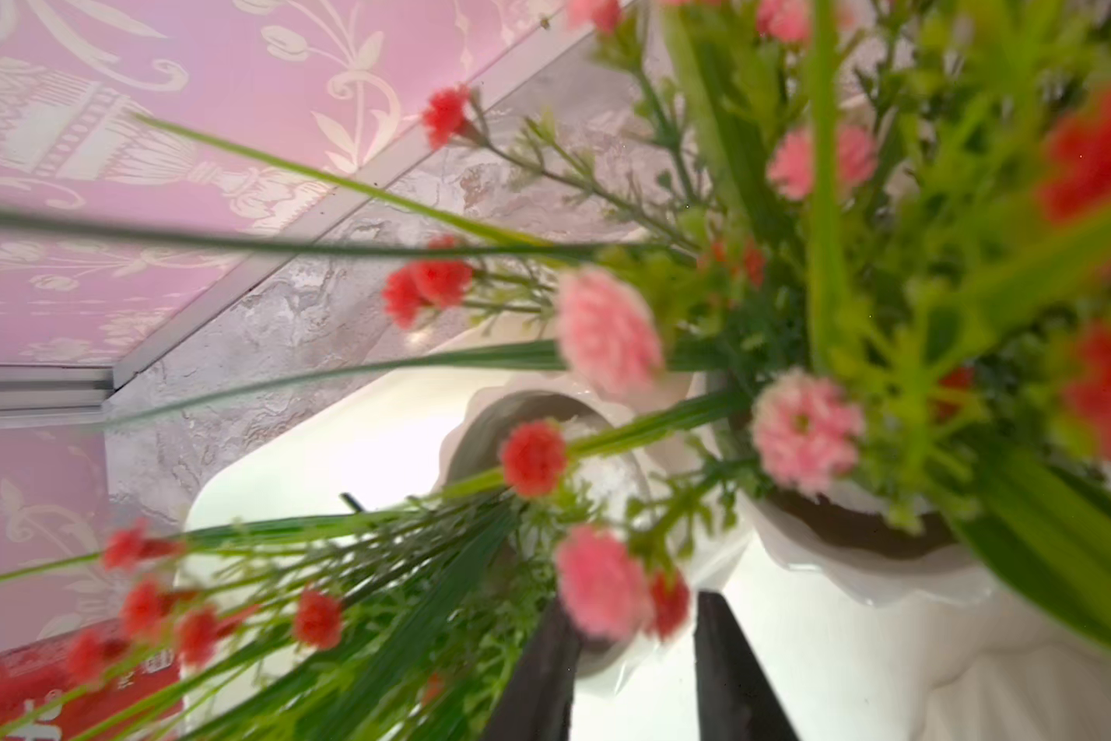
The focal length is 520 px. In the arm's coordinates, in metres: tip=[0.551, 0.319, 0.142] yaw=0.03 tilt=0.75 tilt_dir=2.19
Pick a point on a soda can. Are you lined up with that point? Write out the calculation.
Soda can: pixel (29, 672)
Where the gripper would land if lowered straight down: (771, 514)
Offset right in the image: about -0.377 m
Offset up in the image: about -0.097 m
Image right, in the arm's axes = (cos(yaw), sin(yaw)) = (cos(0.03), sin(0.03)) = (1.000, 0.030)
Image up, in the arm's axes = (-sin(yaw), cos(yaw)) = (-0.030, 1.000)
Move = offset right * image right + offset up * image up = -0.377 * (1.000, 0.030) + (-0.097) * (-0.030, 1.000) = (-0.374, -0.108) m
New position = tip + move = (0.551, 0.319) + (-0.374, -0.108) = (0.177, 0.211) m
Distance to move = sqrt((-0.374)^2 + (-0.108)^2) = 0.389 m
Lined up (within 0.02 m)? 0.389 >= 0.02, so no
